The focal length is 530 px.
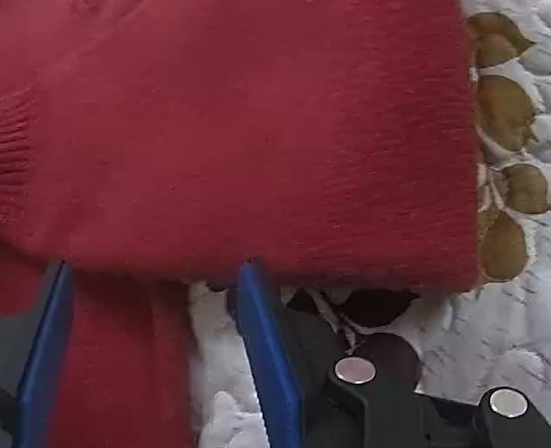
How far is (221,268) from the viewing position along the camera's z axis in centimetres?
17.1

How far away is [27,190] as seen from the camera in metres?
0.231

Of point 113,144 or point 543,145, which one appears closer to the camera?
point 543,145

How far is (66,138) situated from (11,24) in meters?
0.132

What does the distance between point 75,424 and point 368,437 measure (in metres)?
0.168

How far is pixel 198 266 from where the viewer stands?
17.6cm

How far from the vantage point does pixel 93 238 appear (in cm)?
20.3

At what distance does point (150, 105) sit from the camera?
20.1 cm

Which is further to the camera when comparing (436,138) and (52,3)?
(52,3)

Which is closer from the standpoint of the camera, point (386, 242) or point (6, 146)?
point (386, 242)

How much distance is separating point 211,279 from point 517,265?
0.100 metres

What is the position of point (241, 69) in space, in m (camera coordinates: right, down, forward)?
(-0.011, -0.054, 0.181)

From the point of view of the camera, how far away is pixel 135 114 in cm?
20.4

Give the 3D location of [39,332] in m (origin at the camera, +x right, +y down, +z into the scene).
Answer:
(-0.042, 0.021, 0.089)

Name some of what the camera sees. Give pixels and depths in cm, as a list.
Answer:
- ribbed cuff (15, 152): 24.2 cm
- folded sleeve (239, 101): 17.9 cm

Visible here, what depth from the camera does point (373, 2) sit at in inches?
6.03

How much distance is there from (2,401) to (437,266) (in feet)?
0.371

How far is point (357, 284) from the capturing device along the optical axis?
0.505 ft
